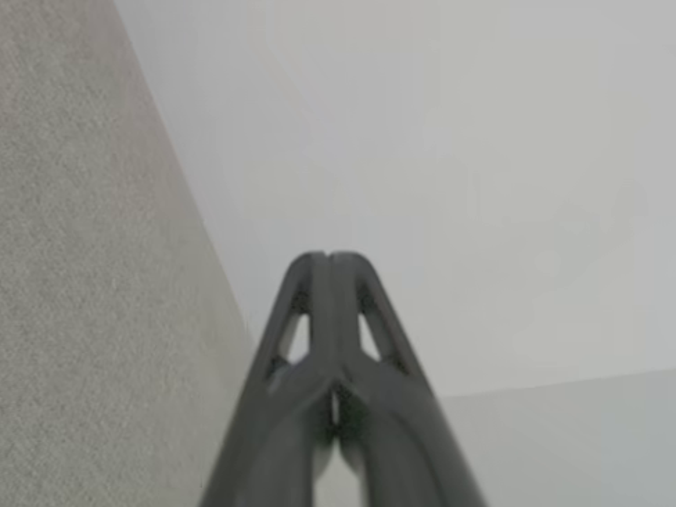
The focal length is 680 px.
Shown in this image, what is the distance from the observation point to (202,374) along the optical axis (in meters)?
0.381

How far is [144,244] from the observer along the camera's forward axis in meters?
0.329

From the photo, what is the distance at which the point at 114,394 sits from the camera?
0.289 meters

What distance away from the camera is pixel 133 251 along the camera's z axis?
1.048 feet

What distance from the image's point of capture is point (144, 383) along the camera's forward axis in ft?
1.029

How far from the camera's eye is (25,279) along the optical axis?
0.787 ft

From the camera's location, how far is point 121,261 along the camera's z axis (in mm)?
306

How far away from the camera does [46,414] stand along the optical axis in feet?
0.801
